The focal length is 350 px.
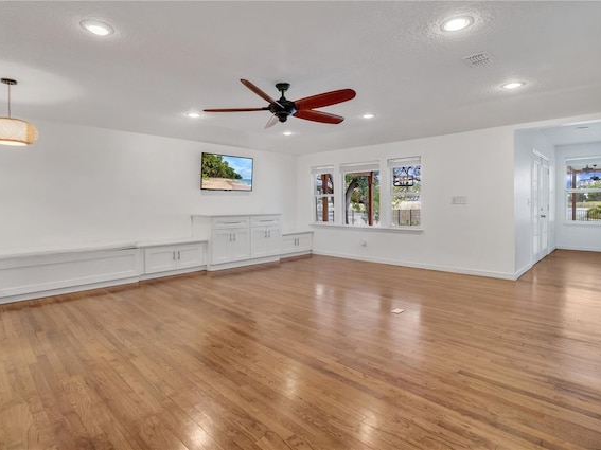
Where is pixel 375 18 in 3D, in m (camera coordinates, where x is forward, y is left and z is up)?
(2.42, -0.53, 1.45)

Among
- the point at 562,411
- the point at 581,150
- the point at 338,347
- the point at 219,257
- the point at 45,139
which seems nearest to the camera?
the point at 562,411

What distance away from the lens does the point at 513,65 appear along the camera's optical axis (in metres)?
3.23

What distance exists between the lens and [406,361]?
9.02ft

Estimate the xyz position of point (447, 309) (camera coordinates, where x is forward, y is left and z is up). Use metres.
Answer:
(4.07, -1.73, -0.99)

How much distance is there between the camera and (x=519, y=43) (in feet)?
9.20

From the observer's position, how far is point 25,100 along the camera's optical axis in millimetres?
4119

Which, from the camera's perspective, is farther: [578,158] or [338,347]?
[578,158]

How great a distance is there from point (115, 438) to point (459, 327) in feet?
10.00

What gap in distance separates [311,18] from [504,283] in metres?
4.83

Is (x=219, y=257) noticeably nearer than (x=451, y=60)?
No

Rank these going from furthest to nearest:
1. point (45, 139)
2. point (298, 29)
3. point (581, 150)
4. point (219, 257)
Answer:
point (581, 150) → point (219, 257) → point (45, 139) → point (298, 29)

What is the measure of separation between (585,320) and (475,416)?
2.54m

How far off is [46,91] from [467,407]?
4.97 meters

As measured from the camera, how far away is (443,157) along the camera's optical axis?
20.6ft

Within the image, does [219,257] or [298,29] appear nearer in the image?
[298,29]

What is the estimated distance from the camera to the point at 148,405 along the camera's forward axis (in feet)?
7.15

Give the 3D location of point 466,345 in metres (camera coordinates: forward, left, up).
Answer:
(3.03, -1.45, -1.05)

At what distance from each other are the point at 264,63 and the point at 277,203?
5297 mm

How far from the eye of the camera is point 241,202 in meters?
7.54

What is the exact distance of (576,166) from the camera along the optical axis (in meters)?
8.51

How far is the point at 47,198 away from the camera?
199 inches

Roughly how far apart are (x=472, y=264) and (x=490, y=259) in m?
0.31
